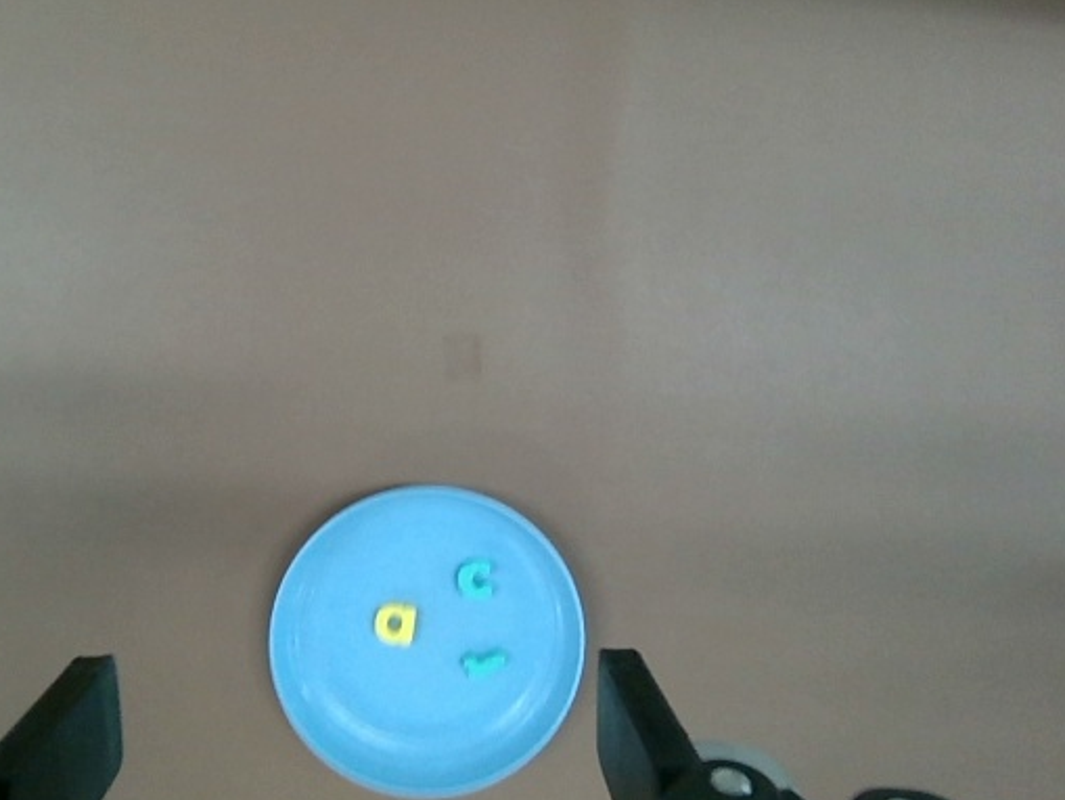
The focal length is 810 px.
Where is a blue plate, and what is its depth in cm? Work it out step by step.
Location: (429, 623)
Opposite edges: (270, 641), (582, 641)
Apparent size = 582 - 270 = 312 px
Real size ~ 19.9 cm
Depth = focal length * real size / apparent size = 810 * 19.9 / 312 = 51.7 cm
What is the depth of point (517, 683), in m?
0.529
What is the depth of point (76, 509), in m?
0.527
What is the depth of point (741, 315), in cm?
52.5
